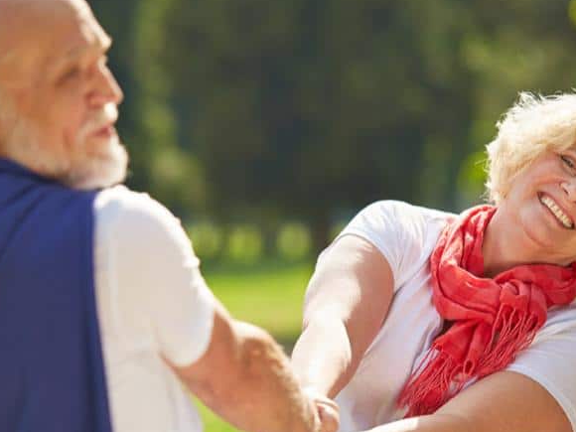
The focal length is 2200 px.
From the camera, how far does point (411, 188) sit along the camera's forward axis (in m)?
41.0

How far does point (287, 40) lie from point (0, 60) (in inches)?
1460

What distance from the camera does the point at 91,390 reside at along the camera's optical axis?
11.5 ft

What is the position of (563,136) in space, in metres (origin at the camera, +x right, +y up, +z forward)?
(0.68, 0.20, 5.49)

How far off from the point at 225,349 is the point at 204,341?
0.25 ft

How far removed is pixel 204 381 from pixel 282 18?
3676cm

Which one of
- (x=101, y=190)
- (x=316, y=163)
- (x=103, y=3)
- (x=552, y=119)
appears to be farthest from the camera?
(x=103, y=3)

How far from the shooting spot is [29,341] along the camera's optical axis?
11.3 feet

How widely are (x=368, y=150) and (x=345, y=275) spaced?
113 feet

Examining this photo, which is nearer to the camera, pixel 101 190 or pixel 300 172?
pixel 101 190

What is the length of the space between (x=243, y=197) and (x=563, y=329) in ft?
116

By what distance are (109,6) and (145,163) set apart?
16.7 feet

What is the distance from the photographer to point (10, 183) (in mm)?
3524

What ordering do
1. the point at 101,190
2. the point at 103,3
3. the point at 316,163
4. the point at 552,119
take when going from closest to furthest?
the point at 101,190 < the point at 552,119 < the point at 316,163 < the point at 103,3

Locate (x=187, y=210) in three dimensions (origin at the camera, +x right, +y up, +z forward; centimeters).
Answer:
(-256, 15, 5572)

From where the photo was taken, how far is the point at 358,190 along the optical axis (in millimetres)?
40168

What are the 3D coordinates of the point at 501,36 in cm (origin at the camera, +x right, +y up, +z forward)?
(442, 373, 4584)

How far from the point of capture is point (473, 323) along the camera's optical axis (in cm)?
540

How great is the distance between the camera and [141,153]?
4806cm

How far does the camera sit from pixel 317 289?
18.1ft

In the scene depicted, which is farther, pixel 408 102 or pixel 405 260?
pixel 408 102

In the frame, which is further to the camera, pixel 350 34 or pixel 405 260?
pixel 350 34

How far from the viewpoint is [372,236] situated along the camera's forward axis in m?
5.61
